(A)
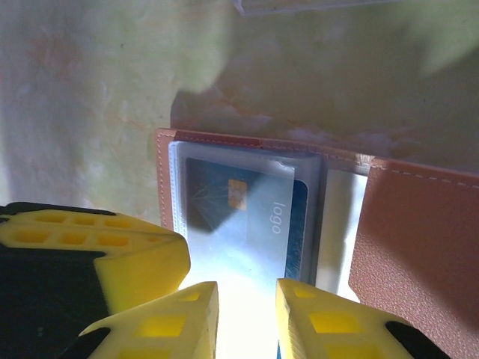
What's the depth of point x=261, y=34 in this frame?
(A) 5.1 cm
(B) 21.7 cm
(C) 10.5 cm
(C)
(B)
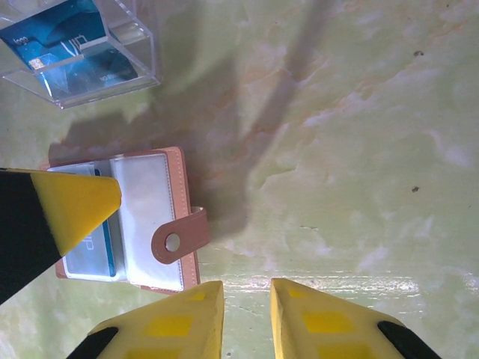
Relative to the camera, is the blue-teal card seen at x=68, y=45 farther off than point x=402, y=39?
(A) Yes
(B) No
(A)
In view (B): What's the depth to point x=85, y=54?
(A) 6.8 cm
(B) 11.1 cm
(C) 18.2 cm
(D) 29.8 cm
(C)
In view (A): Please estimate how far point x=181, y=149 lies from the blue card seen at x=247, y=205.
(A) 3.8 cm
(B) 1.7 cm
(A)
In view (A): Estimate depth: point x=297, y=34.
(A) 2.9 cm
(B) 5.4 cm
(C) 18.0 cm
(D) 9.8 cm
(D)
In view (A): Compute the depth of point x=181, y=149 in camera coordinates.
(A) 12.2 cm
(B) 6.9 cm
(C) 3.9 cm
(A)
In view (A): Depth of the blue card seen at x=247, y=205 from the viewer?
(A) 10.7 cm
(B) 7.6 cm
(A)
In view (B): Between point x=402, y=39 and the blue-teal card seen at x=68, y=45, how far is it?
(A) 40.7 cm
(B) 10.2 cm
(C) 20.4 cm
(C)
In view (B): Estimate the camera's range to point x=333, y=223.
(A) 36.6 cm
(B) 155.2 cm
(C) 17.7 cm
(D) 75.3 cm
(C)
